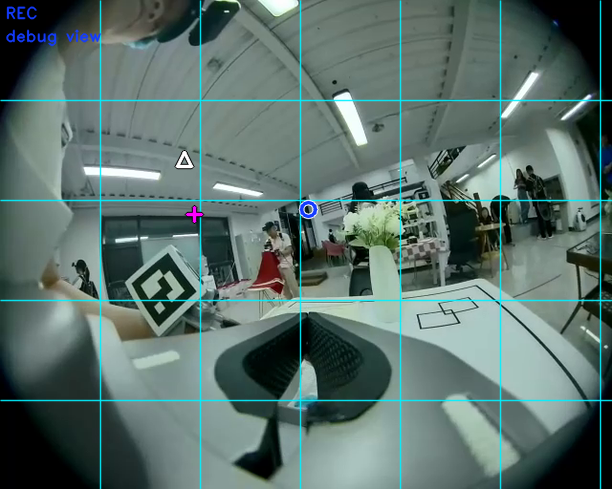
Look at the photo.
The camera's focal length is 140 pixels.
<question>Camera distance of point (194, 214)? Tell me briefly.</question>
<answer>Depth: 3.51 m.</answer>
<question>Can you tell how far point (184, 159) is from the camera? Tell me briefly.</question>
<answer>Point (184, 159) sits about 1.61 m away.</answer>
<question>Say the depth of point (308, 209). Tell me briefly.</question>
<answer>Its depth is about 4.33 m.</answer>
